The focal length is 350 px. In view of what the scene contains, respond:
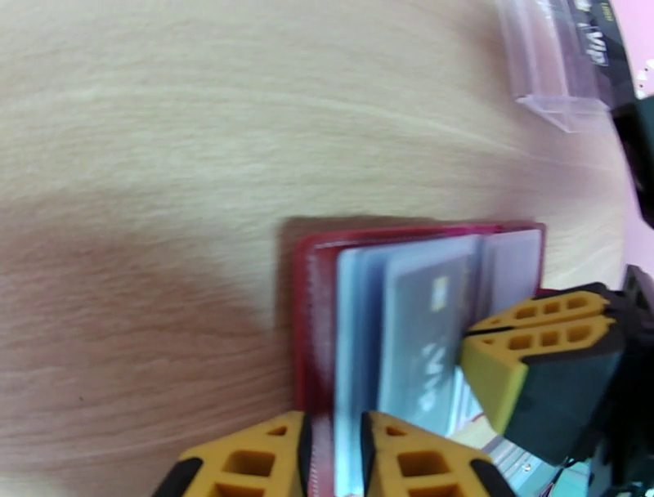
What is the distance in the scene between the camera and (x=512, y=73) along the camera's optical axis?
5.74 inches

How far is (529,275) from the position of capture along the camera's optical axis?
0.523 feet

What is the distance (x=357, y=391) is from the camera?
99 millimetres

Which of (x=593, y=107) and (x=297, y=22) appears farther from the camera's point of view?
(x=593, y=107)

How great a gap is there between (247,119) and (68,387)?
0.272 ft

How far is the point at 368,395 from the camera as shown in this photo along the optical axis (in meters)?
0.102

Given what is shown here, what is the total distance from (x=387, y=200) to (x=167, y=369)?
81 mm

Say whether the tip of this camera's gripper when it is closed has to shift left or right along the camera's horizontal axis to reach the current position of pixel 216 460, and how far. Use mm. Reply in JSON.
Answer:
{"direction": "left", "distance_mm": 27}

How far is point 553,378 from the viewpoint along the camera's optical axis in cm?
8.8

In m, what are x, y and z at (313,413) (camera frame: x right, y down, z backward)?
(-0.005, 0.049, -0.099)

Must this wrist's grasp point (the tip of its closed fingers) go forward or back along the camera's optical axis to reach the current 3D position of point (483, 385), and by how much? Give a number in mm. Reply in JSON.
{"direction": "forward", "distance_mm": 22}

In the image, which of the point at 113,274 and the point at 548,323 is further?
the point at 548,323

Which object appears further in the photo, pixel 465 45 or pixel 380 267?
pixel 465 45

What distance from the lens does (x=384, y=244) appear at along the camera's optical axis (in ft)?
0.339

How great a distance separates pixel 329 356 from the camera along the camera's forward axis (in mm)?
95

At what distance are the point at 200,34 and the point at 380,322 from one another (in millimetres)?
94

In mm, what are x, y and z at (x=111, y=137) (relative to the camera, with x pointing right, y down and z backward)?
(-49, -27, -62)

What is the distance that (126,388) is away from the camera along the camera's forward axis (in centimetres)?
7.1

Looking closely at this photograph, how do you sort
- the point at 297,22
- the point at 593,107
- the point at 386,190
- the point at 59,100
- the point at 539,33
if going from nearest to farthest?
the point at 59,100
the point at 297,22
the point at 386,190
the point at 593,107
the point at 539,33

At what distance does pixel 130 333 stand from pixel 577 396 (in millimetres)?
134

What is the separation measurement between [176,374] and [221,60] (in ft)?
0.265

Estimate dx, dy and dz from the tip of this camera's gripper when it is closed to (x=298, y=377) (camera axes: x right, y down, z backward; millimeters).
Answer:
(-11, -12, -8)

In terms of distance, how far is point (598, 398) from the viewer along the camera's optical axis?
79mm

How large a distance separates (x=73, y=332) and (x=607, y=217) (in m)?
0.480

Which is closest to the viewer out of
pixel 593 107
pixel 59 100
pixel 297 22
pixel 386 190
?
pixel 59 100

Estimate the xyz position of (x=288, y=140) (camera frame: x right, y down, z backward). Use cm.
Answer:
(-1.1, -3.0, -8.7)

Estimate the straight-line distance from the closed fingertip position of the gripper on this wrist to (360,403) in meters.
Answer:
0.013
